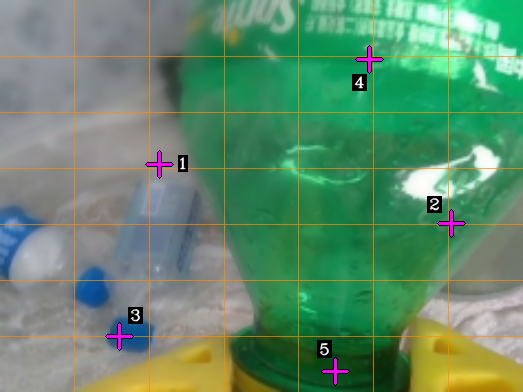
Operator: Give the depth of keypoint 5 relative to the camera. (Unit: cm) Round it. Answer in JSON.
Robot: {"estimate_cm": 7}
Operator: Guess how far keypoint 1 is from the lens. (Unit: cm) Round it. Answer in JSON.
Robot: {"estimate_cm": 52}
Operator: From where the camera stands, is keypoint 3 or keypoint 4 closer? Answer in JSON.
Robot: {"estimate": "keypoint 4"}
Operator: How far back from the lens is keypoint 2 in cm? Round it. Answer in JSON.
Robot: {"estimate_cm": 6}
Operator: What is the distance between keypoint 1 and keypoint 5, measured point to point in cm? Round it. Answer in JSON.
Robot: {"estimate_cm": 47}
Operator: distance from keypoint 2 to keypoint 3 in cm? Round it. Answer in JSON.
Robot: {"estimate_cm": 36}
